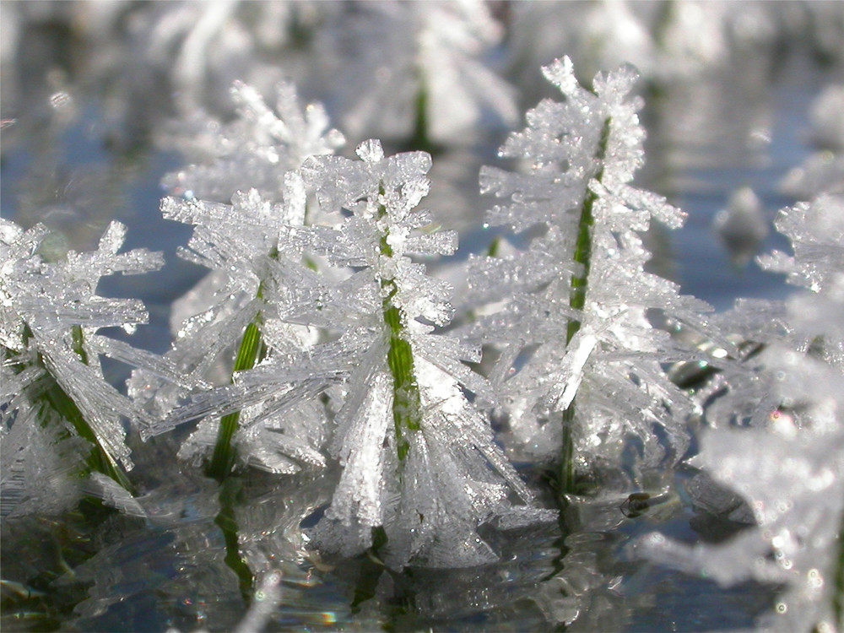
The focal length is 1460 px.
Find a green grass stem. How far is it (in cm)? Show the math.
Pixel: (580, 302)
Opposite edges: (562, 492), (608, 117)
Size in pixels = sqrt((608 - 562)^2 + (492 - 117)^2) = 378 px
Actual size ≈ 5.0 cm
Distance = focal length * actual size / size in pixels = 1460 * 5.0 / 378 = 19.3 cm
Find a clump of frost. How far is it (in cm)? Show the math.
Pixel: (383, 370)
Opposite edges: (336, 158), (430, 563)
Size in pixels = sqrt((430 - 336)^2 + (563 - 158)^2) = 416 px
Actual size ≈ 4.9 cm
Distance = focal length * actual size / size in pixels = 1460 * 4.9 / 416 = 17.2 cm
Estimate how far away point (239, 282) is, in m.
0.194
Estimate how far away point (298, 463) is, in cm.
21.1
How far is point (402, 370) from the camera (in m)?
0.173
